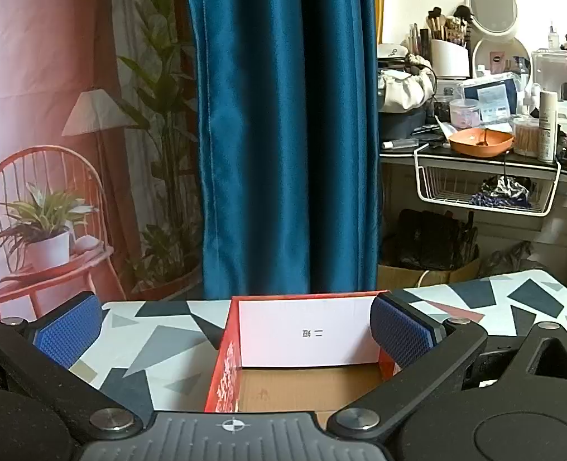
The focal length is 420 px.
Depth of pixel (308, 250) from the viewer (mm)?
858mm

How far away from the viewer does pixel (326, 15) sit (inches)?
28.3in

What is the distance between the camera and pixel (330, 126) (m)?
0.791m

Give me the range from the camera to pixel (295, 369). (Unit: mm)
620mm

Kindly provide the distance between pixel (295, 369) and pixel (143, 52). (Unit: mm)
1101mm

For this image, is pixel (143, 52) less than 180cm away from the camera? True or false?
true

